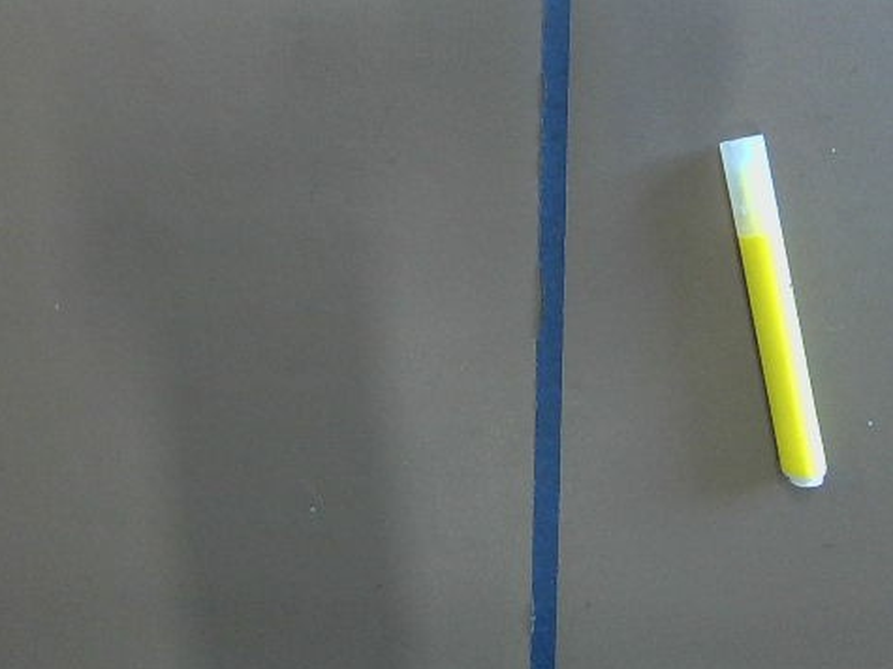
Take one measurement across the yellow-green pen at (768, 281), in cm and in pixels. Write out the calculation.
Real size ≈ 13.2 cm
Edges: (741, 139), (807, 485)
Apparent size = √((807 - 741)² + (485 - 139)²) = 352 px
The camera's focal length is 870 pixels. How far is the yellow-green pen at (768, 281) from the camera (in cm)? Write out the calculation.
Depth = focal length × real size / apparent size = 870 × 13.2 / 352 = 32.6 cm
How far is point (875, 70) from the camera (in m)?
0.318
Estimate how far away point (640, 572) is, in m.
0.341
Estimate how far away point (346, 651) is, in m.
0.353
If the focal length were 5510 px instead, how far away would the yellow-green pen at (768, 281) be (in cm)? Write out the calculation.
Depth = focal length × real size / apparent size = 5510 × 13.2 / 352 = 206.6 cm
